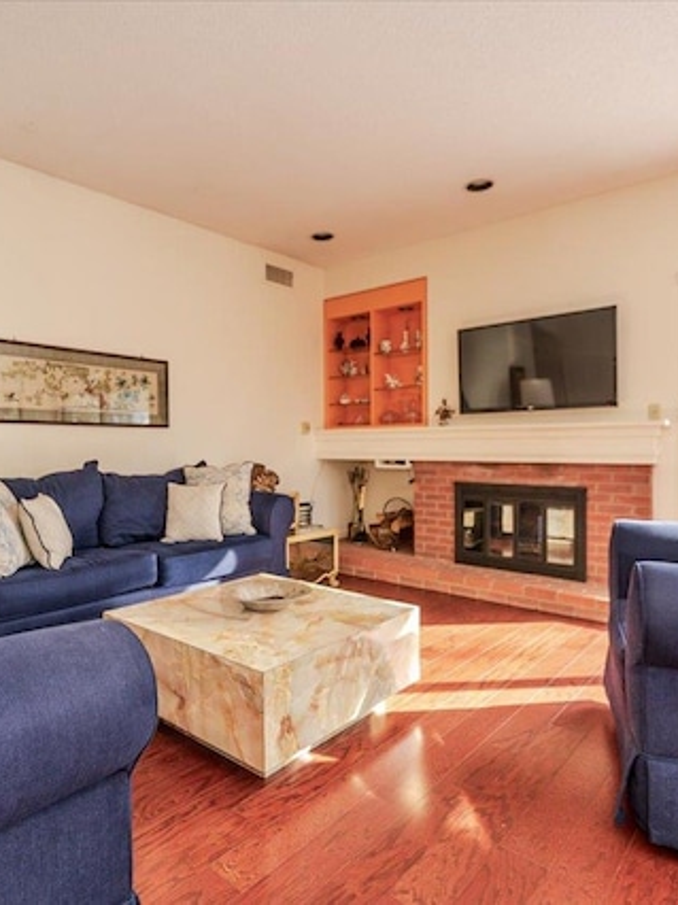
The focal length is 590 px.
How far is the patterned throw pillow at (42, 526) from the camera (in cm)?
284.0
